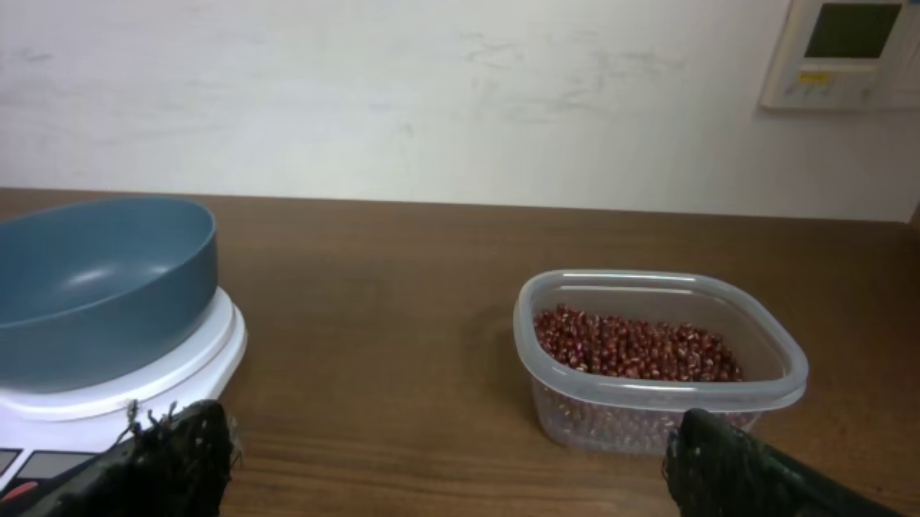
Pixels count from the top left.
(1) Do the jaws appear to the left of the scale located at column 62, row 425?
A) Yes
B) No
Solution: B
(2) Centring the bowl located at column 107, row 260 horizontally in the frame: does it need to travel right or left?
A) left
B) right
Solution: B
(3) The bowl located at column 107, row 260 won't move. To reach it, does the scale located at column 62, row 425 go up or down in the image?
A) down
B) up
Solution: B
(4) Along the gripper's pointing axis, does a displacement of 600 millimeters leave the fingertips short of the plane level with the bowl located at column 107, row 260?
A) No
B) Yes
Solution: A
